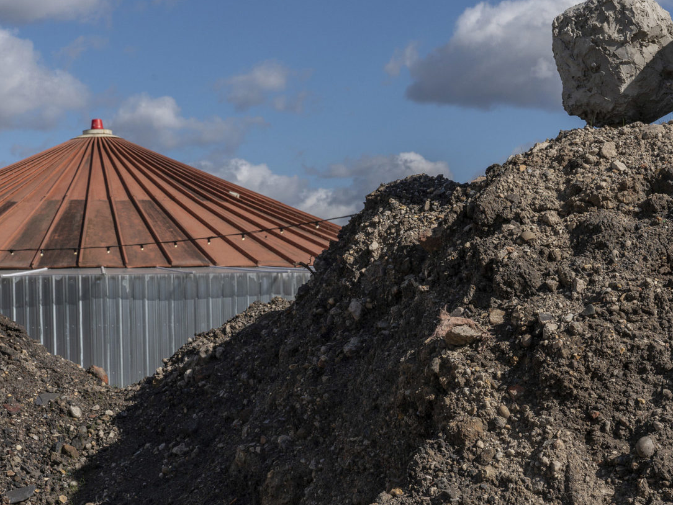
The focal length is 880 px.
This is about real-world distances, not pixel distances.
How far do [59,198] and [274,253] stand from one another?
3.78 metres

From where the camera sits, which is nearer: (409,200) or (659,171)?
(659,171)

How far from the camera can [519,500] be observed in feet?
14.7

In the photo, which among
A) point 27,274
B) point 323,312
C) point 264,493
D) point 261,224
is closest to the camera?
point 264,493

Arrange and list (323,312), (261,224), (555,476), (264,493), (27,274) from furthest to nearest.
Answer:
(261,224), (27,274), (323,312), (264,493), (555,476)

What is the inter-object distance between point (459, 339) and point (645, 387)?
1.06 metres

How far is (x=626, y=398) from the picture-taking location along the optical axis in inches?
189

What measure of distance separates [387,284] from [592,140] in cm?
186

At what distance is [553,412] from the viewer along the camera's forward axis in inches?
189

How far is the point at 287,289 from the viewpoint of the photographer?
1330cm

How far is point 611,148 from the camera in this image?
6.38 metres

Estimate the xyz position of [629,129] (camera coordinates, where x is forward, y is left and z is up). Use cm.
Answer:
(679, -223, 93)

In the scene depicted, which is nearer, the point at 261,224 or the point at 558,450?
the point at 558,450

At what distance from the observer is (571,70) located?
759 centimetres

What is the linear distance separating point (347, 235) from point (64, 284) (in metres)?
5.62

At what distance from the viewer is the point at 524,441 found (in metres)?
4.73

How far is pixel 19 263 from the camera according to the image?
1351 cm

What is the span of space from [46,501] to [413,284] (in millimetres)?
3572

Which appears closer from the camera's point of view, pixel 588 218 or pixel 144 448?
pixel 588 218

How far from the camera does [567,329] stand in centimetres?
500

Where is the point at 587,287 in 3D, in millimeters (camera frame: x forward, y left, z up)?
(5364, -1526, -218)

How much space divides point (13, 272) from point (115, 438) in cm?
592

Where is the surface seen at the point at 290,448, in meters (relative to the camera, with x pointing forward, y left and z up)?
(5.99, 0.31, -1.35)
